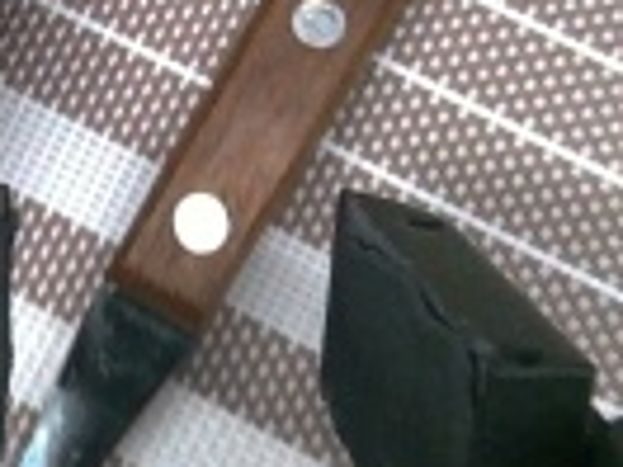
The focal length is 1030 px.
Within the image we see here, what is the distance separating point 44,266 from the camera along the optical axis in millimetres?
130

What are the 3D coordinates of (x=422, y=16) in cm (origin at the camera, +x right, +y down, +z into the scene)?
(1.4, -2.9, 14.0)

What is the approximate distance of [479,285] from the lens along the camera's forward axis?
8.5cm

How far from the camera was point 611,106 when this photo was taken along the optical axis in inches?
5.66

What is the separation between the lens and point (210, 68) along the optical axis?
0.135 m

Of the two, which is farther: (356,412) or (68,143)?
(68,143)

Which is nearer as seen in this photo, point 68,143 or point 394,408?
point 394,408

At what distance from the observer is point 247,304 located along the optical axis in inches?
5.28

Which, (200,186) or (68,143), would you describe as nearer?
(200,186)

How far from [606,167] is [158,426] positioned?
0.066 meters

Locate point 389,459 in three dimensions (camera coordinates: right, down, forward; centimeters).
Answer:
(0.6, 1.8, 8.8)

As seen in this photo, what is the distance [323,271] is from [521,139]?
0.031m

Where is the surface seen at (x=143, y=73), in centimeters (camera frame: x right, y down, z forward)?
(-2.2, -2.1, 13.4)

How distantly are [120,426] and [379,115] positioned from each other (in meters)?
0.056

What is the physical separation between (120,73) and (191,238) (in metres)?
0.042

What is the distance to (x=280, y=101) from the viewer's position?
0.103 meters

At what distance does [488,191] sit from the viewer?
0.460 feet

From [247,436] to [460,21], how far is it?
6.1cm

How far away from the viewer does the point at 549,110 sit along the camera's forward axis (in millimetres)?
142

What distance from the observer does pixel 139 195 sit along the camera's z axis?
5.22 inches

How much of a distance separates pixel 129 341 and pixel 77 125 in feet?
0.139
